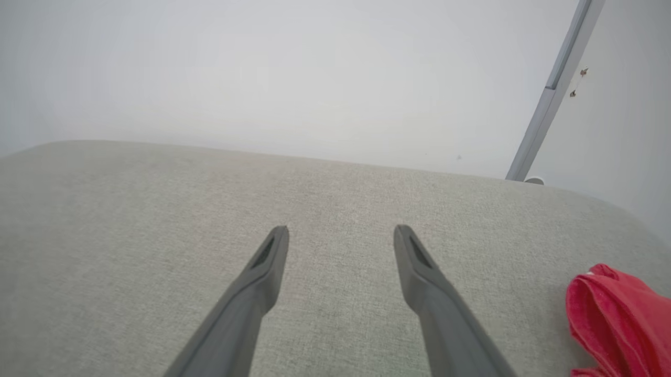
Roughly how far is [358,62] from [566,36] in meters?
0.333

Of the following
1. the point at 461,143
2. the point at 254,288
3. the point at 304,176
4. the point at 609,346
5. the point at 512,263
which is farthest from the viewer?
the point at 461,143

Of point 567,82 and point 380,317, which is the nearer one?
point 380,317

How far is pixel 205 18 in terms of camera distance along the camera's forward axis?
463 millimetres

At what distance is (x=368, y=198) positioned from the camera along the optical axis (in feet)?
1.025

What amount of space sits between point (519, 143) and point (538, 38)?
18.8 centimetres

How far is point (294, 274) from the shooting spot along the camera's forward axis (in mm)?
223

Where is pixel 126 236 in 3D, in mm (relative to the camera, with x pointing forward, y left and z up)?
(259, 212, -51)

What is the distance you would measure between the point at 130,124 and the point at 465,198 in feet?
2.479

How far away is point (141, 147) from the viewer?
0.437m

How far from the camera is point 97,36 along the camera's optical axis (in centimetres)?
51.2

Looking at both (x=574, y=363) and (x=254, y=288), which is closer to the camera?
(x=254, y=288)

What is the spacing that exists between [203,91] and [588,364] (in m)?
0.677

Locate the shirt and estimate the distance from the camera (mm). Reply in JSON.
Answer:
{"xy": [619, 319], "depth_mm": 144}

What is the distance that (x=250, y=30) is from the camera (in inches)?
18.26

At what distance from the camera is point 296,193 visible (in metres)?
0.317

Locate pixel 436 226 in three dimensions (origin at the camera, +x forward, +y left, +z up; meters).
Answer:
(0.275, -0.109, -0.042)

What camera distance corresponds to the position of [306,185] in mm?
334
